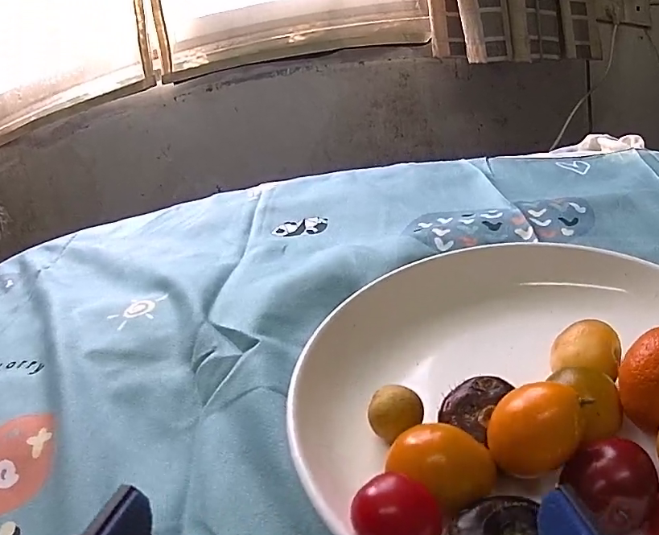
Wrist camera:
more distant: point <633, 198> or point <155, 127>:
Point <155, 127>
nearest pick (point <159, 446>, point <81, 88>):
Point <159, 446>
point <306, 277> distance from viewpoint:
34.2 centimetres
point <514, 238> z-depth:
35.3 centimetres
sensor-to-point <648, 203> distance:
38.1 centimetres
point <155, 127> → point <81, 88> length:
19.8 centimetres
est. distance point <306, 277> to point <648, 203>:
31.5 centimetres
